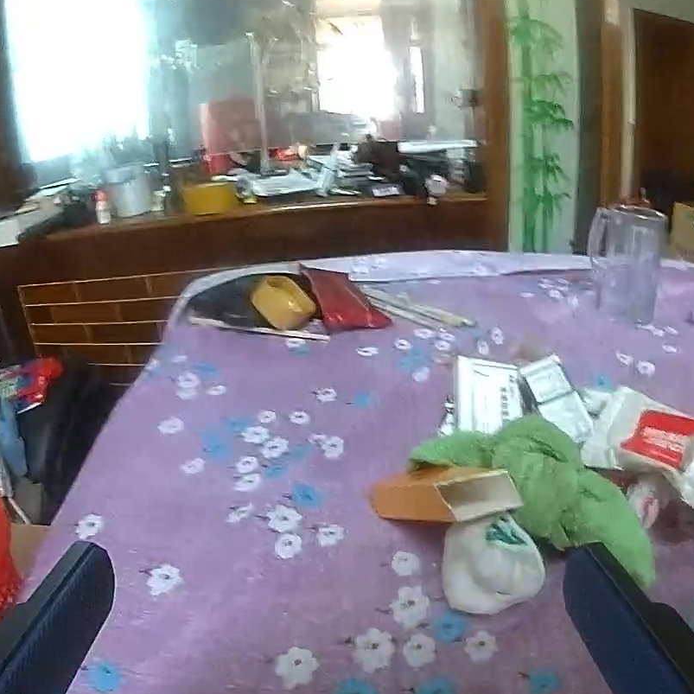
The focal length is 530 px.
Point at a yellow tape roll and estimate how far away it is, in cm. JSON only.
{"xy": [284, 303], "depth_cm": 62.5}
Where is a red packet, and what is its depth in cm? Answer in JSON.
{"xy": [345, 303], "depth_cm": 65.4}
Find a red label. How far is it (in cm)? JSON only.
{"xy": [665, 437], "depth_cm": 30.8}
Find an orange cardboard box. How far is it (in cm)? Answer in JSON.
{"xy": [431, 498], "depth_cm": 29.3}
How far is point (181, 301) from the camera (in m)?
0.708
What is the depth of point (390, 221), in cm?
97.1
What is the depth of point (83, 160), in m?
1.112
